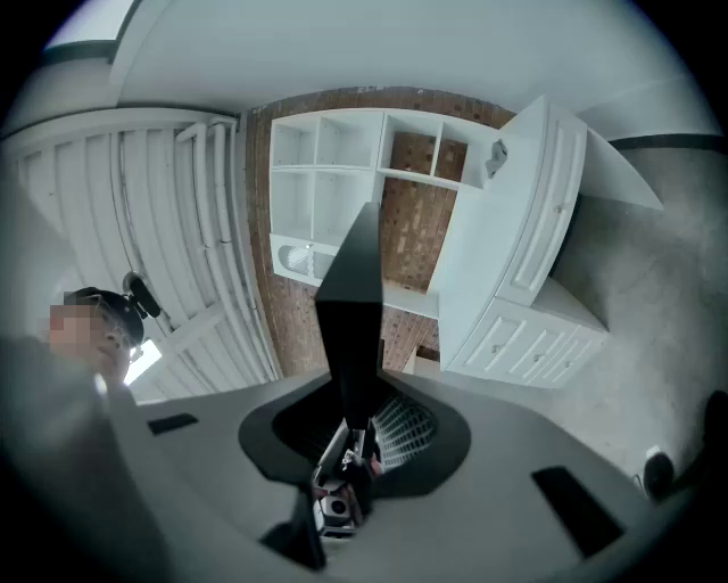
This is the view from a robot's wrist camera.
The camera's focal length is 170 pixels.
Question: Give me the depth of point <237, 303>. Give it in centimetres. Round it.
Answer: Around 170 centimetres.

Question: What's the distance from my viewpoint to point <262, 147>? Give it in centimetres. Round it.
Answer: The depth is 108 centimetres.

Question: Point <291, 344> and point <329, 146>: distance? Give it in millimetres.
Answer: Around 2269 millimetres.

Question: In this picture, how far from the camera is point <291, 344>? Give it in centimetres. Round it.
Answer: 223 centimetres, roughly.

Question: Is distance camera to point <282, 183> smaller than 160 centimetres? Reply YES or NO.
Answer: YES

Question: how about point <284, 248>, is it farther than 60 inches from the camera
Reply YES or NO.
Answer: NO

